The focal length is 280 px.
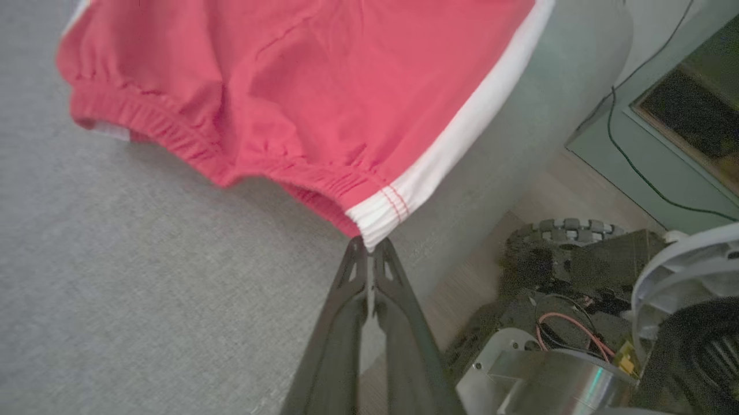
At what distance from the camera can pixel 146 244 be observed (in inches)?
5.97

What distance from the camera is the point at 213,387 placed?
5.69 inches

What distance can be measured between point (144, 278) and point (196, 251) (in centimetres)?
2.9

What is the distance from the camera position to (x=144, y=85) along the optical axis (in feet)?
0.472

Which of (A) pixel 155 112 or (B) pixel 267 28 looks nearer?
(A) pixel 155 112

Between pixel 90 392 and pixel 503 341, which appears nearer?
pixel 90 392

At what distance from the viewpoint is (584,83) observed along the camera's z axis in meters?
0.302

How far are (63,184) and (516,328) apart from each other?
48.1cm

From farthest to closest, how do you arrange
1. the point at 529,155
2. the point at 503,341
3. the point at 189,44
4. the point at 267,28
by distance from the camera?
the point at 503,341 > the point at 529,155 > the point at 267,28 > the point at 189,44

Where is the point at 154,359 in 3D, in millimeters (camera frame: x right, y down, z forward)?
(-110, 72, 139)

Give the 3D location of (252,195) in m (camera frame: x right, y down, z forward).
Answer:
(-0.073, -0.015, 0.174)

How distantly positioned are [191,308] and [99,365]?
4.8 centimetres

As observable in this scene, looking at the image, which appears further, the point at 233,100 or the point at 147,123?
the point at 233,100

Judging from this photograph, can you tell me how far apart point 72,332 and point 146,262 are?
0.046m

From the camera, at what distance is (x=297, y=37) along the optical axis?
0.182m

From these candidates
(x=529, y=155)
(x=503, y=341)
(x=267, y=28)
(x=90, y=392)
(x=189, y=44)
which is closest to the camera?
(x=90, y=392)

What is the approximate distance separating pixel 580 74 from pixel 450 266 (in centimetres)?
28.8

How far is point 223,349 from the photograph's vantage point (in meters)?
0.150

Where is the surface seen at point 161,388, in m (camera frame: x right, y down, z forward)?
(-0.105, 0.085, 0.137)

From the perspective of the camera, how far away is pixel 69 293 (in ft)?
0.446

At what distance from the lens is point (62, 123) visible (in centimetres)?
16.4

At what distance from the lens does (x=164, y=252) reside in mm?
153

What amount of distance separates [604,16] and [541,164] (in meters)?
0.300
